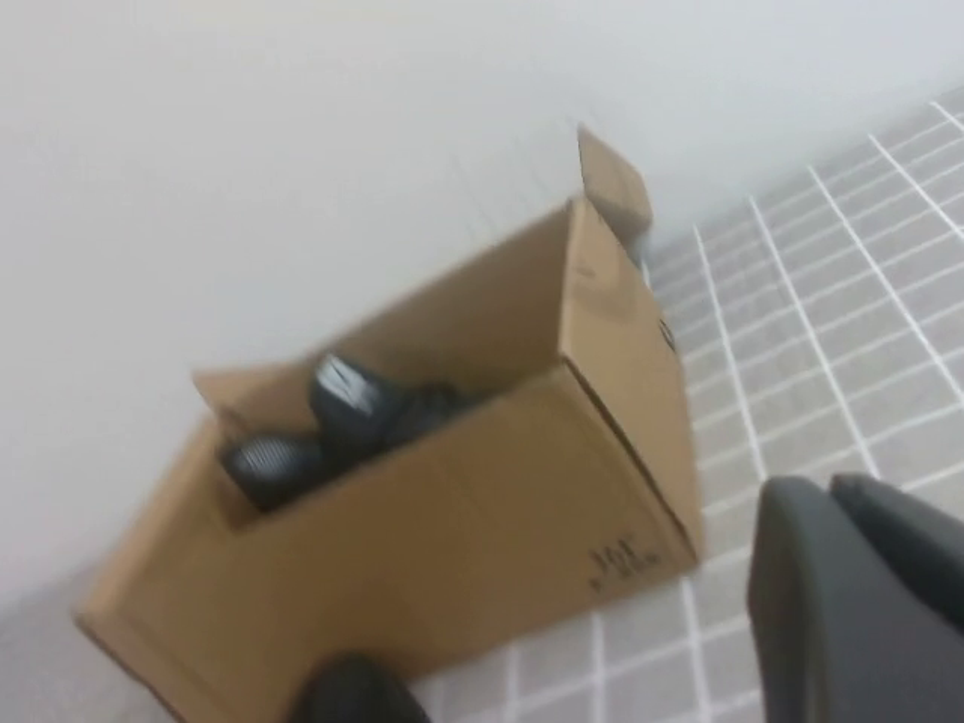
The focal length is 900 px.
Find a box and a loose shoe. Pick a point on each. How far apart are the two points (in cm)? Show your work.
Box: pixel (454, 559), depth: about 44.1 cm
Loose shoe: pixel (354, 698), depth: about 43.5 cm
Offset in the image plane: about 8.0 cm
Depth offset = 44.1 - 43.5 = 0.6 cm
Straight-line distance = sqrt(offset in the image plane^2 + depth offset^2) = sqrt(8.0^2 + 0.6^2) = 8.0 cm
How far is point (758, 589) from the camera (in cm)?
11.7
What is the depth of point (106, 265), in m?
0.81
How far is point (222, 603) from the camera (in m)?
0.47
